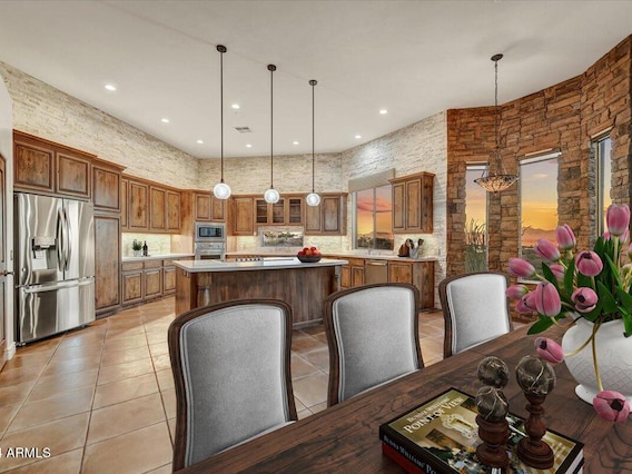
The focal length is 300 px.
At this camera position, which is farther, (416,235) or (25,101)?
(416,235)

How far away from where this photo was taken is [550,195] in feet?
14.3

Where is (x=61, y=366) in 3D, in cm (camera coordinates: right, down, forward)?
(-250, 128, 307)

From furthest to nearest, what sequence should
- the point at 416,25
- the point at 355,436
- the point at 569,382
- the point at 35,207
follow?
the point at 35,207 → the point at 416,25 → the point at 569,382 → the point at 355,436

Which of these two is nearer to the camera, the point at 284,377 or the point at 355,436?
the point at 355,436

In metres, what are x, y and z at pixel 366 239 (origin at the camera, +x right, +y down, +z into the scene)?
(1.18, 0.06, 6.94)

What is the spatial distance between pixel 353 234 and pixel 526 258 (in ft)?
11.8

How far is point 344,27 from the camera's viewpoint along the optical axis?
10.1 ft

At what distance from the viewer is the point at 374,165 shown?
22.0 feet

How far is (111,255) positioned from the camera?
495 centimetres

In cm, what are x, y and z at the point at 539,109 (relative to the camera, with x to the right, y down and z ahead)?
(330, -188, 435)

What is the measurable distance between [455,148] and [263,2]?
365 centimetres

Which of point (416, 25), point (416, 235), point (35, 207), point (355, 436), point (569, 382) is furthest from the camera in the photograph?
point (416, 235)

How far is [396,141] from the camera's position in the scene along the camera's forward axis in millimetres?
6133

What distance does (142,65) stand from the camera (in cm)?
387

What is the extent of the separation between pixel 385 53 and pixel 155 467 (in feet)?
13.9

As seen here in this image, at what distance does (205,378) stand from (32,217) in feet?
13.4

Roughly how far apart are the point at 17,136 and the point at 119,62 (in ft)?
4.72

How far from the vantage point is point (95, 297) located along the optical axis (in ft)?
15.2

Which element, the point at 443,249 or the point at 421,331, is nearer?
the point at 421,331

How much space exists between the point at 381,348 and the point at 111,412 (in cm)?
216

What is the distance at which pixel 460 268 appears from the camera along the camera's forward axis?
4973 millimetres

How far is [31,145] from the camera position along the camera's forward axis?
12.4 feet
